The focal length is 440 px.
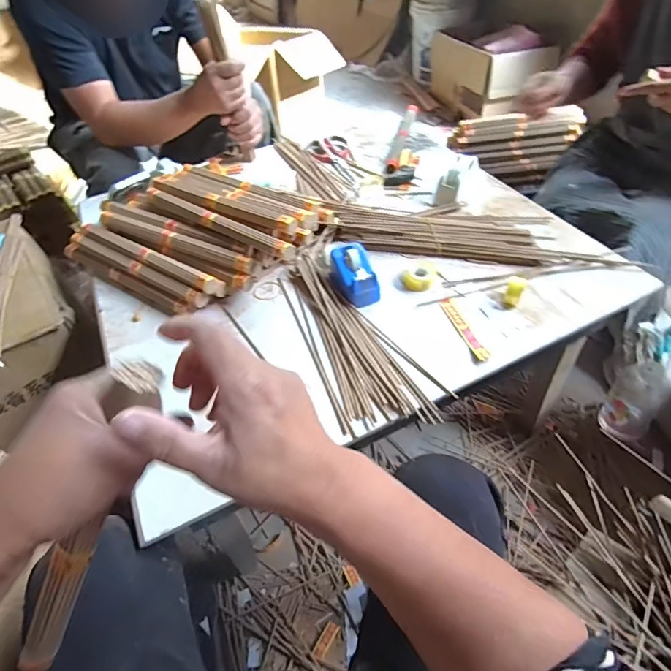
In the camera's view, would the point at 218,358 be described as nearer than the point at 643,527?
Yes

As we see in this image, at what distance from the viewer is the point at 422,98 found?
6.992 ft

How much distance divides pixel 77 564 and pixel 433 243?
0.633 m

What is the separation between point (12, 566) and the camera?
220 millimetres

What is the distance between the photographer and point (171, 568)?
0.498 metres

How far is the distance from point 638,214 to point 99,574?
94.0cm

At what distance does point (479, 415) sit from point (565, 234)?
44.6 cm

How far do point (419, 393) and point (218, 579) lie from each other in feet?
1.839

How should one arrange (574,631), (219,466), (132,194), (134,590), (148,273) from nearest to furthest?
(219,466)
(574,631)
(134,590)
(148,273)
(132,194)

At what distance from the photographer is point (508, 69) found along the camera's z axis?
170.3cm

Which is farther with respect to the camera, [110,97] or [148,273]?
[110,97]

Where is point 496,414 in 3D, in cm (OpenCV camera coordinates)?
(36.9, 18.1, 100.3)

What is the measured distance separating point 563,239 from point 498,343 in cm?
26.4

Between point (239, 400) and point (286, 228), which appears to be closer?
point (239, 400)

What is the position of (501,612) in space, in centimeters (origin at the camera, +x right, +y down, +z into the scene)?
(8.9, 14.9, 23.5)

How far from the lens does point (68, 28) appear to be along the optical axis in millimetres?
876

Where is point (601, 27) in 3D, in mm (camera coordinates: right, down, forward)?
(557, -646, 919)

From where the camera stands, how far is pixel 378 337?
632 millimetres

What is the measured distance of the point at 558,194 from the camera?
84.7 centimetres

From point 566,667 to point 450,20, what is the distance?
237.5cm

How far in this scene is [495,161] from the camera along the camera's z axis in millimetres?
1154

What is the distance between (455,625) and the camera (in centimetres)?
23.5

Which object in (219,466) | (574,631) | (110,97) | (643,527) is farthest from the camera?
(110,97)
